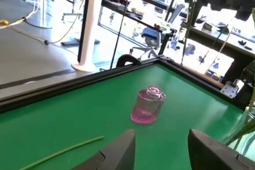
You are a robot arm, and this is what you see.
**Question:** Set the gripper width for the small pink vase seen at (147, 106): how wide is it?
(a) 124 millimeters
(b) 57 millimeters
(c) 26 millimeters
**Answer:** (b) 57 millimeters

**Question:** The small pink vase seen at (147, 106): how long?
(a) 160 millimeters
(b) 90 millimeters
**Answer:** (b) 90 millimeters

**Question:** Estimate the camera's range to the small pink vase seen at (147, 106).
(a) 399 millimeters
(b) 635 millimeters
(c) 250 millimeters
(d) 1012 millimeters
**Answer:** (a) 399 millimeters

